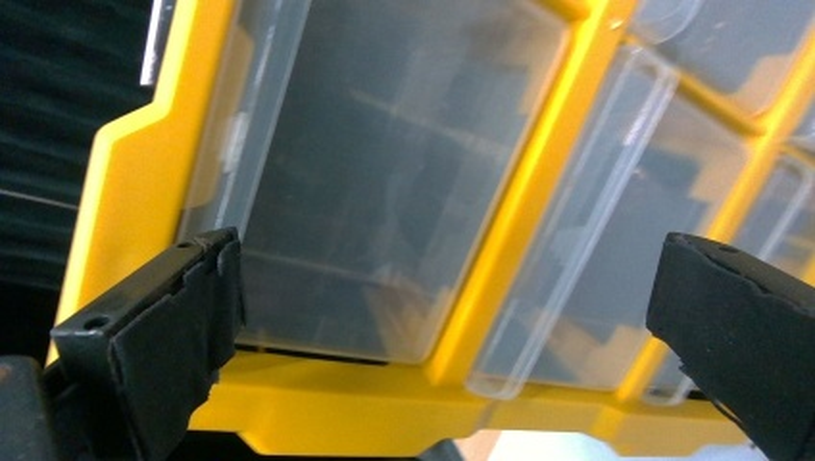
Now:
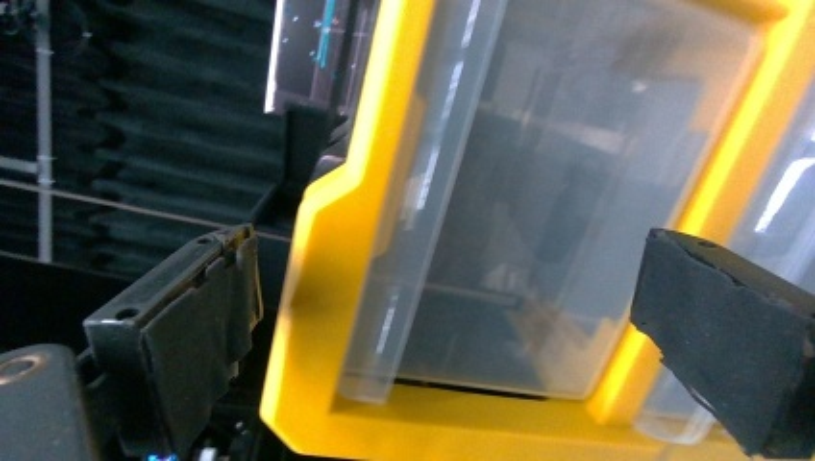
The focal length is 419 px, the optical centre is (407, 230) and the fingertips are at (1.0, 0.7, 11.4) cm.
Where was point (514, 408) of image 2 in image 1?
[353, 372]
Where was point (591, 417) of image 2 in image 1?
[427, 380]
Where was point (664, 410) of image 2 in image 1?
[491, 371]
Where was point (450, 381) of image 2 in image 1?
[289, 346]
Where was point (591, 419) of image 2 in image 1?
[427, 381]
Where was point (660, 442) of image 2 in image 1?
[484, 399]
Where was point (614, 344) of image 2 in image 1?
[449, 310]
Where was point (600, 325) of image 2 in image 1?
[440, 293]
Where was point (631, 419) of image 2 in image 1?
[463, 381]
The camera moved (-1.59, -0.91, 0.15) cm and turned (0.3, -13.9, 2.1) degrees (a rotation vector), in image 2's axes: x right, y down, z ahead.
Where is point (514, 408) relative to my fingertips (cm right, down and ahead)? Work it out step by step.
In image 1: (353, 372)
Lens distortion: small
With the camera's turn undone = (353, 372) rotated by (-0.3, 13.9, -2.1) degrees = (460, 374)
Parallax in x = 460 - 514 = -54 px
Pixels from centre = 460 - 407 = 53 px
Depth = (focal length * move right - pixels from centre * move ahead) / parallax = (419 * (-1.59) - 53 * 0.15) / (-54) = (-666.21 - 7.95) / (-54) = -674.16 / (-54) = 12.5 cm
Right of the camera = (x - centre x) * depth / focal length = (514 - 407) * 12.5 / 419 = 3.2 cm
Down from the camera = (y - centre y) * depth / focal length = (408 - 230) * 12.5 / 419 = 5.3 cm
Offset = (right, down, depth) - fingertips = (3.2, 5.3, 12.5) - (1.0, 0.7, 11.4) = (2.2, 4.6, 1.1) cm
Would closing now pinch that exact spot? no
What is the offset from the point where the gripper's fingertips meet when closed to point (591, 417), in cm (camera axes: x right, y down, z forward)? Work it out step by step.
In image 1: (427, 380)
Lens distortion: small
With the camera's turn undone = (427, 380) rotated by (-0.3, 13.9, -2.1) degrees = (538, 386)
Parallax in x = 538 - 591 = -53 px
Pixels from centre = 538 - 407 = 131 px
Depth = (focal length * move right - pixels from centre * move ahead) / parallax = (419 * (-1.59) - 131 * 0.15) / (-53) = (-666.21 - 19.65) / (-53) = -685.86 / (-53) = 12.9 cm
Right of the camera = (x - centre x) * depth / focal length = (591 - 407) * 12.9 / 419 = 5.7 cm
Down from the camera = (y - centre y) * depth / focal length = (417 - 230) * 12.9 / 419 = 5.8 cm
Offset = (right, down, depth) - fingertips = (5.7, 5.8, 12.9) - (1.0, 0.7, 11.4) = (4.7, 5.1, 1.5) cm
Would closing now pinch that exact spot? no
